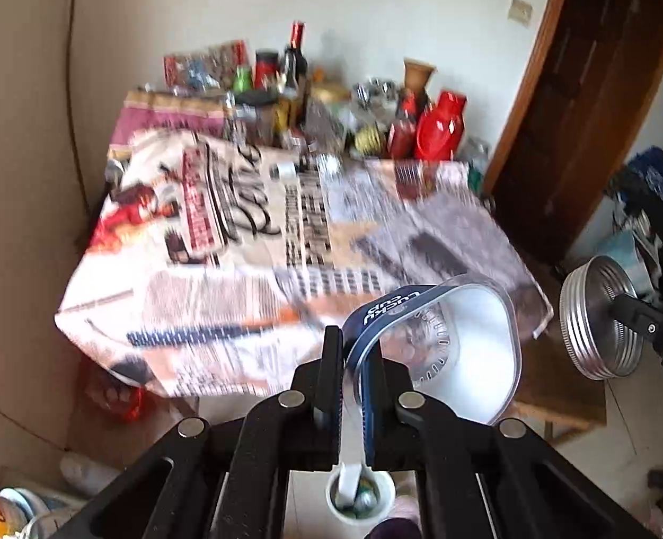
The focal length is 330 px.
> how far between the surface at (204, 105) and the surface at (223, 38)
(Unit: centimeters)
29 cm
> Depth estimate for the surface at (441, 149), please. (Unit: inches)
27 in
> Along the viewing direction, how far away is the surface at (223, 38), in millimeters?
716 mm
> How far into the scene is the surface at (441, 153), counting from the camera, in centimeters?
68 cm
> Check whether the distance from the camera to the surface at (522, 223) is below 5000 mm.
yep
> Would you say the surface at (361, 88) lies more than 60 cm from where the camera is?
yep
